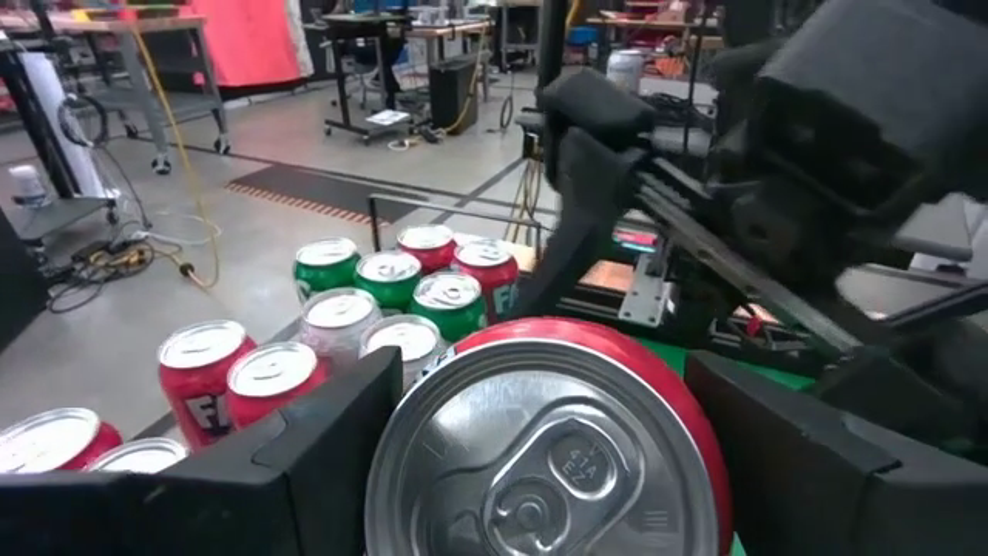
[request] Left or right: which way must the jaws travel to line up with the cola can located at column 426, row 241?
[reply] left
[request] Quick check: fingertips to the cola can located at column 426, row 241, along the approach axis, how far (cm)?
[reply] 37.5
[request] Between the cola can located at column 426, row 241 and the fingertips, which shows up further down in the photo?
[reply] the fingertips
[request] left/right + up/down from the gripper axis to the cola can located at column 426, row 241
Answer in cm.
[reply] left: 8.1; down: 7.4
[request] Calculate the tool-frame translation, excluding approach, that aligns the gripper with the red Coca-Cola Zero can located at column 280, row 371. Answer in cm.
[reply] left: 15.4; down: 11.1
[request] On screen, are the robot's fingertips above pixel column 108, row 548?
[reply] yes
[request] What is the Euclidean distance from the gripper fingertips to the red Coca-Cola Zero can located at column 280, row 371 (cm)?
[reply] 26.9
